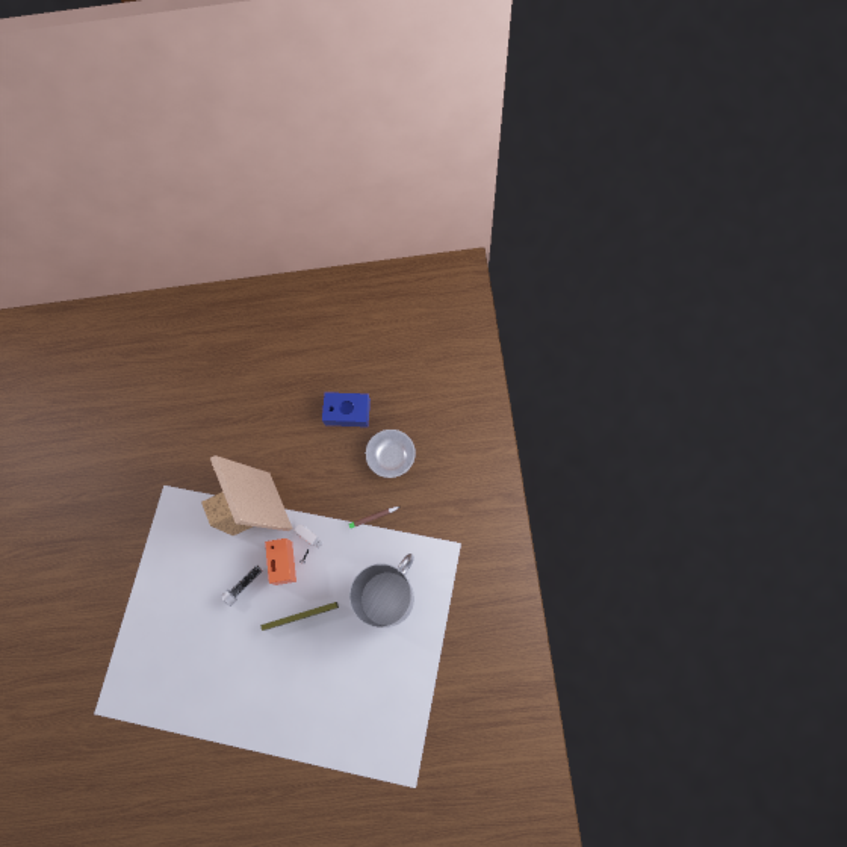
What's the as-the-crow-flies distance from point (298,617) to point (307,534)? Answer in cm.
13
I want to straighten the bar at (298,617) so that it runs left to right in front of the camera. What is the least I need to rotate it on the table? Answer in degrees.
17
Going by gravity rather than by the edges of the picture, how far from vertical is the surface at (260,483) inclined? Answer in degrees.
11
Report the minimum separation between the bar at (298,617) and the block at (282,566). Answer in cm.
5
